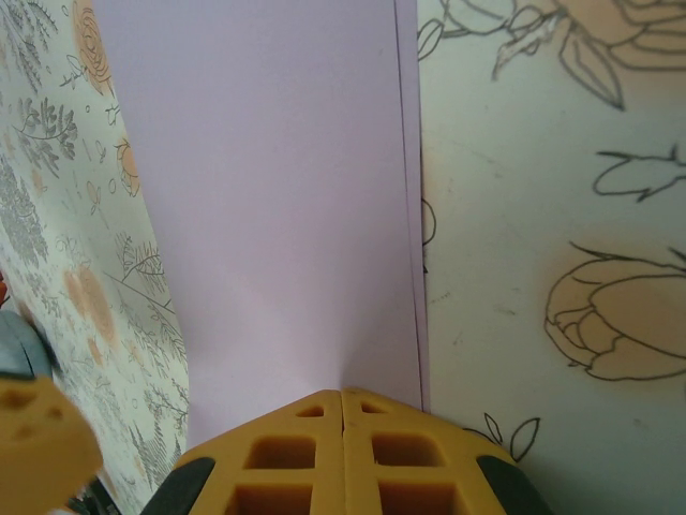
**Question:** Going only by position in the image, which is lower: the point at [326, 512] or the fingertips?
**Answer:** The point at [326, 512].

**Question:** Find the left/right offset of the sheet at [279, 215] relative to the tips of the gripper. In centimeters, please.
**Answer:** 1.4 cm to the left.

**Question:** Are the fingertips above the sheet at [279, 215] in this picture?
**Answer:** No.

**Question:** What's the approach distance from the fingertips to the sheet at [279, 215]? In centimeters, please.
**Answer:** 1.5 cm.

